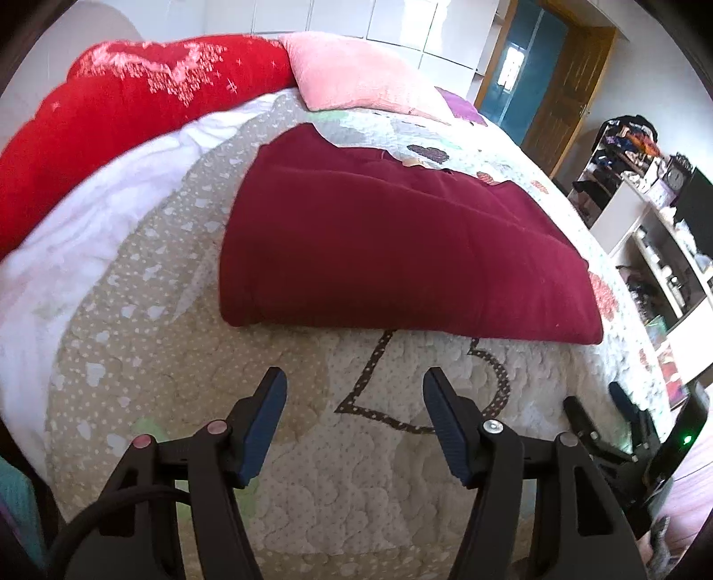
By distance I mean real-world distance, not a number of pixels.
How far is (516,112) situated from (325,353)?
3494 millimetres

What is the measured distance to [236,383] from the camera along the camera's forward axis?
0.146m

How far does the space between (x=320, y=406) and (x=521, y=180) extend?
54.8 centimetres

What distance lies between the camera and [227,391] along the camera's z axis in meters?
0.142

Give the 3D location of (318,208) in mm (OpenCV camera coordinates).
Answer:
(-26, -64, 184)

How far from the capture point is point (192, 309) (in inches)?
6.52

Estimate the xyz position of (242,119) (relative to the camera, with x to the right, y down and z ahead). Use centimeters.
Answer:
(-20.3, -32.4, 38.4)

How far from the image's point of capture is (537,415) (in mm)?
165

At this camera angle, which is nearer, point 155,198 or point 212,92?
point 155,198

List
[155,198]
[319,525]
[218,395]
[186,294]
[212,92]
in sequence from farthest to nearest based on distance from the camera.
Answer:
[212,92]
[155,198]
[186,294]
[218,395]
[319,525]

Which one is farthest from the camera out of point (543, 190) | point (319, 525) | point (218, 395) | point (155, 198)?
point (543, 190)

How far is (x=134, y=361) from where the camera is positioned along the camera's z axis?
0.130m

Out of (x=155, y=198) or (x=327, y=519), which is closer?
(x=327, y=519)

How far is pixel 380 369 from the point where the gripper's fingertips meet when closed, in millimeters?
42

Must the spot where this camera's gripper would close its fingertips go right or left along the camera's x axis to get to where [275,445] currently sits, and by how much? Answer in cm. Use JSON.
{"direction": "left", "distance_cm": 4.4}

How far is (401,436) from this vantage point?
147 mm

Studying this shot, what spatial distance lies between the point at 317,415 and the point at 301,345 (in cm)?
4.5

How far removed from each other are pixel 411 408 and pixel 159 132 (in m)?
0.512

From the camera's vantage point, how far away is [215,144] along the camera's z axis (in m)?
0.311

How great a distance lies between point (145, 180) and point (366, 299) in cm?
31.5

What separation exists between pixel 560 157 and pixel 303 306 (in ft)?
8.909

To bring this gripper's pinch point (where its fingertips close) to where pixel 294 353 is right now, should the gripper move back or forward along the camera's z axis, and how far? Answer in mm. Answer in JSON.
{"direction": "forward", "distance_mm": 33}

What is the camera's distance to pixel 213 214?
22.6 centimetres

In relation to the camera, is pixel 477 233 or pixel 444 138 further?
pixel 444 138

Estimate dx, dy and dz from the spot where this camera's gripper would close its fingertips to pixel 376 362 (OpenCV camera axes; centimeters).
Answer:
(1.4, 0.4, 4.0)

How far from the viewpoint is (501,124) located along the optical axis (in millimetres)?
2351

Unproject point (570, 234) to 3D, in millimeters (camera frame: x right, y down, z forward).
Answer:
(368, -114, 352)
